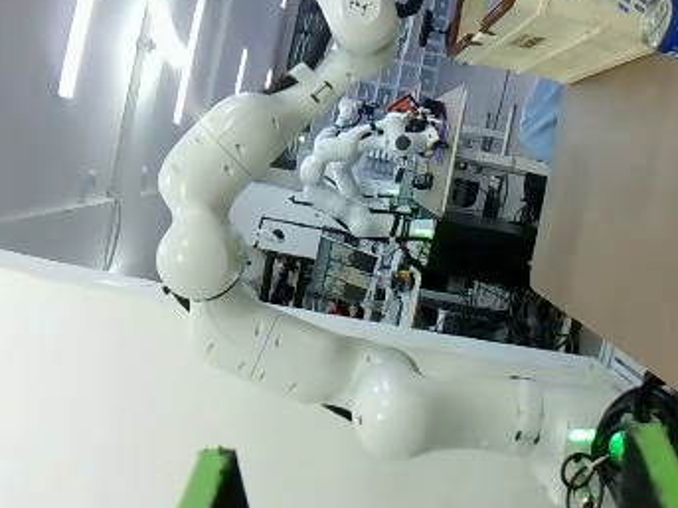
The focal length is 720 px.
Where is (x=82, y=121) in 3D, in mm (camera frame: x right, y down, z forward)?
(-1267, -637, 3328)

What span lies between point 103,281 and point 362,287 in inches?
68.85

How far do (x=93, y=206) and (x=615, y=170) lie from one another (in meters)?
3.317

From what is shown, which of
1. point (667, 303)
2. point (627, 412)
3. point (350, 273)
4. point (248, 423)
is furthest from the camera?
point (350, 273)

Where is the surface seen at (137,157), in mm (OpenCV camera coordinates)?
(-1217, -573, 4173)

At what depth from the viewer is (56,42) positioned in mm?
2822

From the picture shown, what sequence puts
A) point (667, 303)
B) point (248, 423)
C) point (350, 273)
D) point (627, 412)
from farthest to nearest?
point (350, 273) → point (248, 423) → point (627, 412) → point (667, 303)

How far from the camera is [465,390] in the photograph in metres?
0.966

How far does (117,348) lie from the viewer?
6.271 feet

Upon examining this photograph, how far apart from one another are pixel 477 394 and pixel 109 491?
1440 mm

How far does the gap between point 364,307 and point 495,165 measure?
3.345 feet

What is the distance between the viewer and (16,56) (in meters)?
2.516

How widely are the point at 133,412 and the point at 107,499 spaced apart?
31.2 centimetres

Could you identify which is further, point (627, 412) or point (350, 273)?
point (350, 273)

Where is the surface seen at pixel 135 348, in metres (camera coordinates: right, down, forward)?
(-0.561, 0.262, 1.912)

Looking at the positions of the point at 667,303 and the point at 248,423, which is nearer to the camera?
the point at 667,303

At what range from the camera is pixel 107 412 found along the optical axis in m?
1.942

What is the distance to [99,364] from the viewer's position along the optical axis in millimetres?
1919

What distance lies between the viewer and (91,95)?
3360 millimetres

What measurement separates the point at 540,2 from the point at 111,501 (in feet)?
6.101

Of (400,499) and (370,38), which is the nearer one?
(370,38)

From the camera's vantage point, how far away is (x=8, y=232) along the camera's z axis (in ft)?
8.993

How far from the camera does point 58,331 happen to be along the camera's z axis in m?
1.905
